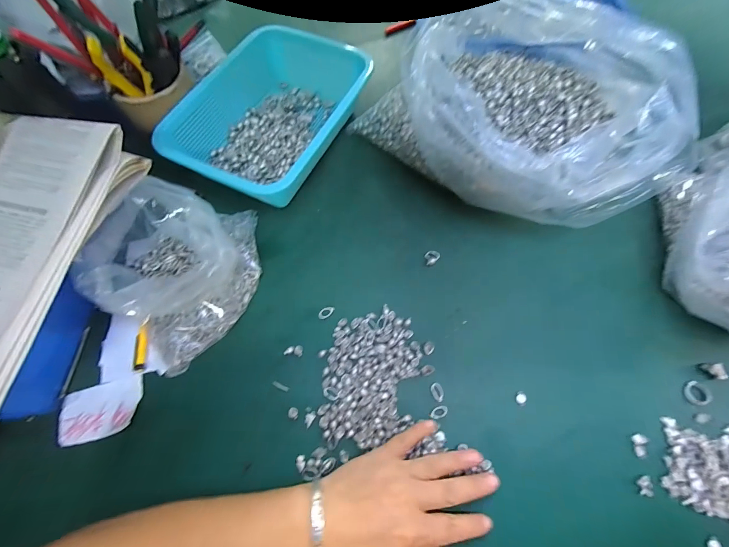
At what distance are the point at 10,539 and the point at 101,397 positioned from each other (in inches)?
7.72

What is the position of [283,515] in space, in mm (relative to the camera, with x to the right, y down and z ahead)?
(-63, 187, 242)

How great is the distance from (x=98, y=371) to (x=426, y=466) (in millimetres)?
352

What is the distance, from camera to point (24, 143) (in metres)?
0.30

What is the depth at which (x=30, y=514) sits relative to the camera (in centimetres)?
35.9

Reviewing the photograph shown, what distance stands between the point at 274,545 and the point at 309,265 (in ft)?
0.85

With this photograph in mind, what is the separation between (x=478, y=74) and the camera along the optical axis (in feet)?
1.19

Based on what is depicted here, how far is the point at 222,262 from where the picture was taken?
1.039ft

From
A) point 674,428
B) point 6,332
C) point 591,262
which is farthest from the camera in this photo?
point 591,262

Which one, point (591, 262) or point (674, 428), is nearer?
point (674, 428)

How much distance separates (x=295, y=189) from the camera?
41.9 cm

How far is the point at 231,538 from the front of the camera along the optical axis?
0.23 metres

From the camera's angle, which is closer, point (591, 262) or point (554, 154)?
point (554, 154)

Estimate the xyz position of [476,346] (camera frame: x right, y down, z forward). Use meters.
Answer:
(0.132, 0.086, 0.367)

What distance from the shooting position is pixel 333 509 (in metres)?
0.24

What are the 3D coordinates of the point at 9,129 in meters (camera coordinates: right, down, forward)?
(-0.353, -0.143, 0.312)

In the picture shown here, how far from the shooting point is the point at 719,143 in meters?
0.44

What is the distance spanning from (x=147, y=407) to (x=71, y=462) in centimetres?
19.6

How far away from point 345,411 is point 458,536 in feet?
0.44

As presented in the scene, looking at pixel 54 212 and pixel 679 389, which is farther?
pixel 679 389

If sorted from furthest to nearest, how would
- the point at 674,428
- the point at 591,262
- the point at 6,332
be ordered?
the point at 591,262
the point at 674,428
the point at 6,332

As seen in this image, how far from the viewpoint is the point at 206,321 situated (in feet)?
1.12

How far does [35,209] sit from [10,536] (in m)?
0.36
